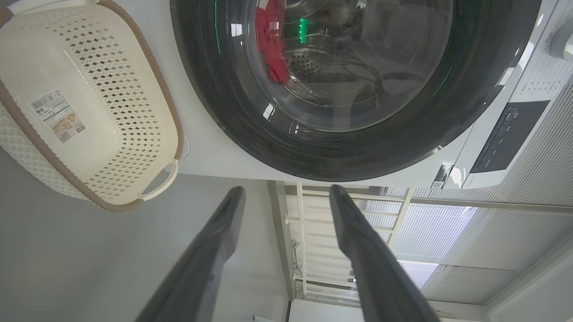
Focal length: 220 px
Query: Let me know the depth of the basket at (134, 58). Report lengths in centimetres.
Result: 37.5 cm
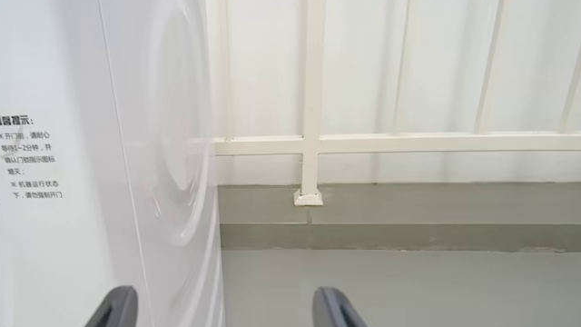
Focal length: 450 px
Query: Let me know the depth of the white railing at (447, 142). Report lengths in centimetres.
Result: 119.3 cm
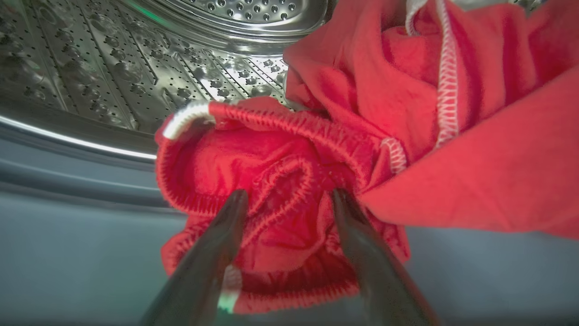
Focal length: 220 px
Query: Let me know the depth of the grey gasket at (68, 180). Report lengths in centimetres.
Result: 10.7 cm
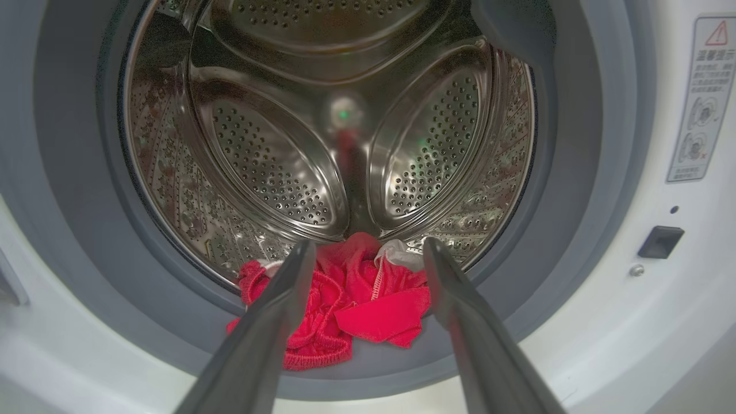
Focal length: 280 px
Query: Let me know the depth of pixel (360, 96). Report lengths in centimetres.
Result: 43.9 cm
